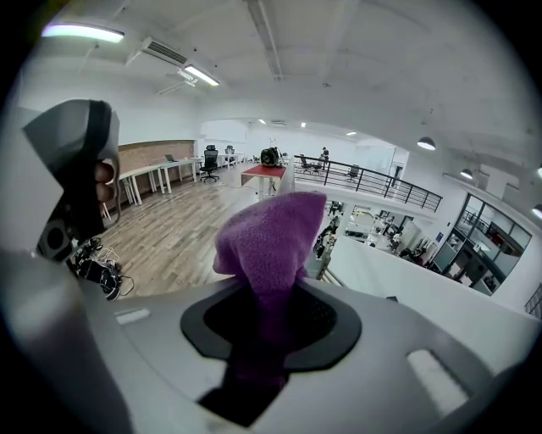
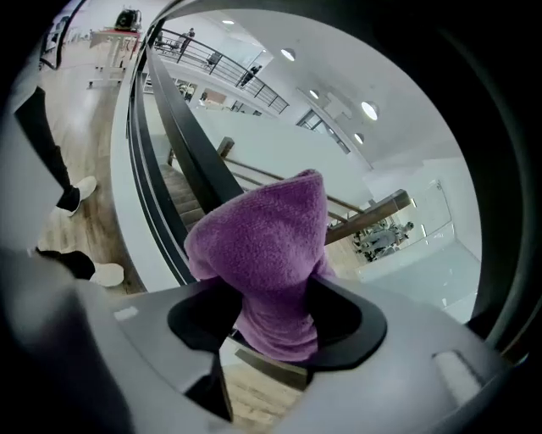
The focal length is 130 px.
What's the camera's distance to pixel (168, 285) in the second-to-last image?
approx. 0.94 metres
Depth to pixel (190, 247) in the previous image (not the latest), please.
approx. 1.43 metres
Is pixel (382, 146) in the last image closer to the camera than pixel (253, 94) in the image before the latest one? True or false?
false
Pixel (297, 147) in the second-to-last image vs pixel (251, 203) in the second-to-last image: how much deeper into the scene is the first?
approx. 4.81 metres
